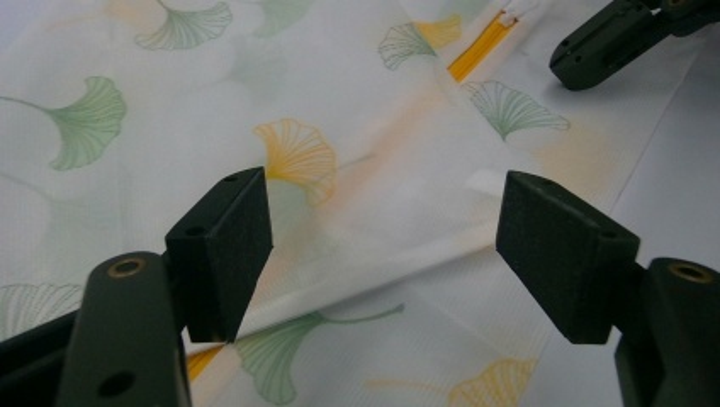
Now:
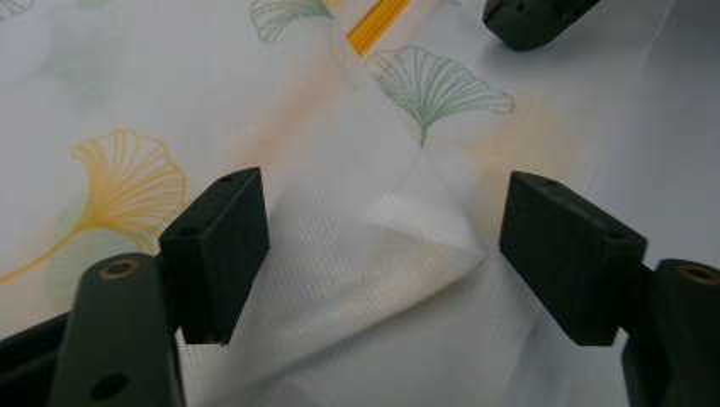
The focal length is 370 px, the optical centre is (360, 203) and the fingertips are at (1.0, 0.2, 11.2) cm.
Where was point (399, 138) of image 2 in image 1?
[488, 136]
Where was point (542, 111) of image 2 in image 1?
[590, 132]
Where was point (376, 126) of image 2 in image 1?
[468, 131]
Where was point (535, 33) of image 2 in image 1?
[587, 77]
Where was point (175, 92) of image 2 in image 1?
[324, 97]
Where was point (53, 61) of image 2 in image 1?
[237, 71]
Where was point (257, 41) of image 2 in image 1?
[383, 68]
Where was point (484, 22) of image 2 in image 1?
[550, 67]
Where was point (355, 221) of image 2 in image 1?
[460, 186]
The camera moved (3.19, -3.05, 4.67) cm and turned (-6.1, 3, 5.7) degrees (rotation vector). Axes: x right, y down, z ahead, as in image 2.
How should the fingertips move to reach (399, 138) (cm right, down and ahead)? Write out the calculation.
Match in image 1: (488, 136)
Lens distortion: small
Without the rotation = (488, 136) rotated by (6.1, -3, -5.7) degrees = (461, 84)
Shift in x = 461 − 399 = 62 px
Pixels from centre = 461 − 360 = 101 px
Depth = (focal length × move right − pixels from centre × move ahead) ÷ shift = (370 × 3.19 − 101 × 4.67) ÷ 62 = (1180.3 − 471.67) ÷ 62 = 708.63 ÷ 62 = 11.4 cm
Right of the camera = (x − centre x) × depth ÷ focal length = (399 − 360) × 11.4 ÷ 370 = 1.2 cm
Down from the camera = (y − centre y) × depth ÷ focal length = (138 − 203) × 11.4 ÷ 370 = -2.0 cm
From the fingertips = (right, down, depth) − fingertips = (1.2, -2.0, 11.4) − (1.0, 0.2, 11.2) = (0.2, -2.2, 0.2) cm
Would closing now pinch that exact spot? no
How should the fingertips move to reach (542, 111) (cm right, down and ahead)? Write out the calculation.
Match in image 1: (590, 132)
Lens distortion: small
Without the rotation = (590, 132) rotated by (6.1, -3, -5.7) degrees = (560, 71)
Shift in y = 71 − 111 = -40 px
Pixels from centre = 71 − 203 = -132 px
Depth = (focal length × move down − pixels from centre × move ahead) ÷ shift = (370 × (-3.05) − (-132) × 4.67) ÷ (-40) = (-1128.5 − (-616.44)) ÷ (-40) = -512.06 ÷ (-40) = 12.8 cm
Right of the camera = (x − centre x) × depth ÷ focal length = (542 − 360) × 12.8 ÷ 370 = 6.3 cm
Down from the camera = (y − centre y) × depth ÷ focal length = (111 − 203) × 12.8 ÷ 370 = -3.2 cm
From the fingertips = (right, down, depth) − fingertips = (6.3, -3.2, 12.8) − (1.0, 0.2, 11.2) = (5.3, -3.4, 1.6) cm
Would closing now pinch that exact spot? no
